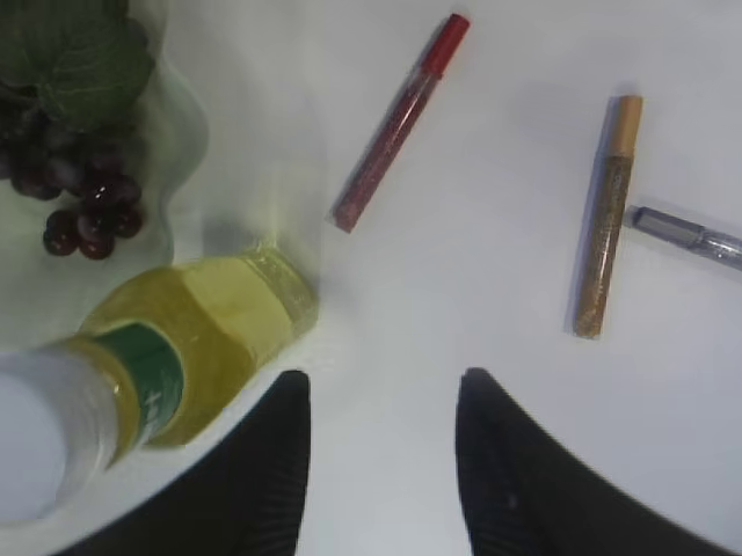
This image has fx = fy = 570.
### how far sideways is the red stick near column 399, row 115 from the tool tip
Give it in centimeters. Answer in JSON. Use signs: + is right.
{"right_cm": 1.2}

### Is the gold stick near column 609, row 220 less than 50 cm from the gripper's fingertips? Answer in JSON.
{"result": true}

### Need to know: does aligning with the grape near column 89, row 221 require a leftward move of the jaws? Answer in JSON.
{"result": true}

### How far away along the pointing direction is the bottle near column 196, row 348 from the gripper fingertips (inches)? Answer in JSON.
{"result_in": 2.9}

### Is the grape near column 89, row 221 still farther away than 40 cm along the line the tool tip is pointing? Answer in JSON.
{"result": false}

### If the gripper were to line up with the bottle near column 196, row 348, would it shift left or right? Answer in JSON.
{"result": "left"}

